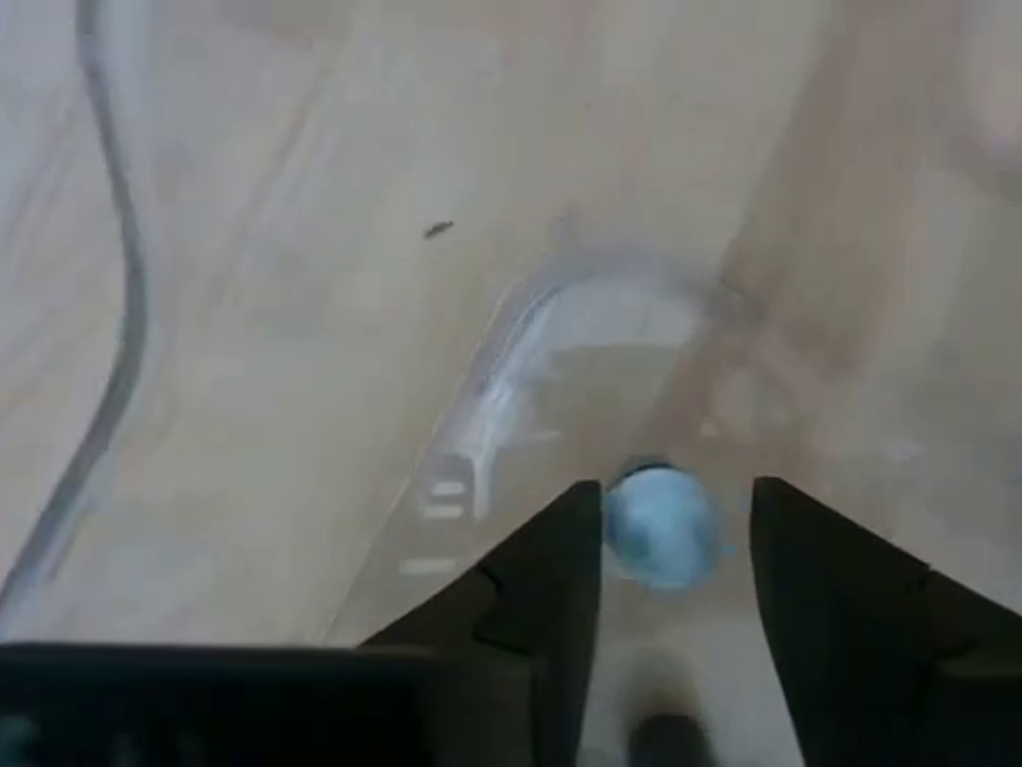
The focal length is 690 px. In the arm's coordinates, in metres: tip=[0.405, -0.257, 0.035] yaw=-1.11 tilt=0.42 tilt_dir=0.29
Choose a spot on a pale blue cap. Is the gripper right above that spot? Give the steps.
Pale blue cap: pixel (658, 525)
Where the gripper would land: (648, 506)
Offset right in the image: about 0.001 m
Offset up in the image: about -0.003 m
Image right, in the arm's axes = (cos(yaw), sin(yaw)) = (cos(-1.11), sin(-1.11)) = (0.445, -0.896)
Image up, in the arm's axes = (-sin(yaw), cos(yaw)) = (0.896, 0.445)
Move = offset right * image right + offset up * image up = 0.001 * (0.445, -0.896) + (-0.003) * (0.896, 0.445) = (-0.002, -0.002) m
Target = tip + move = (0.405, -0.257) + (-0.002, -0.002) = (0.403, -0.259) m
Distance to move = sqrt((-0.002)^2 + (-0.002)^2) = 0.003 m
Lined up (within 0.02 m)? 0.003 < 0.02, so yes
